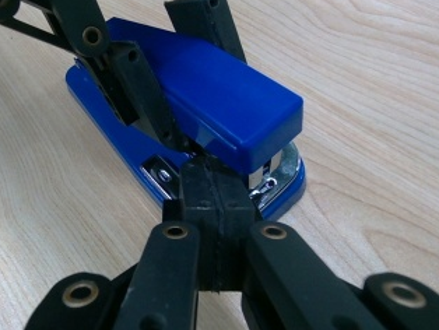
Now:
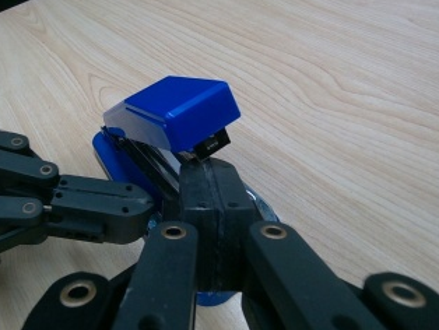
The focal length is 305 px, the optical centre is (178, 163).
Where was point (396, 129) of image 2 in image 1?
[421, 53]
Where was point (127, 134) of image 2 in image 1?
moved
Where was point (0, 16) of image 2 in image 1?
out of view
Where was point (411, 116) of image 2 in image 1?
[438, 38]
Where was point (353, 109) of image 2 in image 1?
[371, 32]
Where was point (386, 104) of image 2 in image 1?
[408, 25]
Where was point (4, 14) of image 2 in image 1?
out of view
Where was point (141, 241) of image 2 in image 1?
[142, 186]
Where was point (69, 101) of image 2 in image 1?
hidden
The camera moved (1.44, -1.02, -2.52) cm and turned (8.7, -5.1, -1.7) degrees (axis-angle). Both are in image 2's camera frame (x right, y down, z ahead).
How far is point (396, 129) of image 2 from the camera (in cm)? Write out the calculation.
In image 1: (421, 53)
Lens distortion: small
Without the rotation = (421, 53) rotated by (-8.7, 5.1, 1.7) degrees = (460, 104)
Disparity in x = 460 - 396 = 64 px
Pixels from centre = 460 - 178 = 282 px
Depth = (focal length * move right - pixels from centre * move ahead) / disparity = (305 * 1.44 - 282 * (-2.52)) / 64 = (439.2 - (-710.64)) / 64 = 1149.84 / 64 = 18.0 cm
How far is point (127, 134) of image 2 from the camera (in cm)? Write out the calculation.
In image 1: it moved, so can't triangulate
Depth ~ 12.2 cm
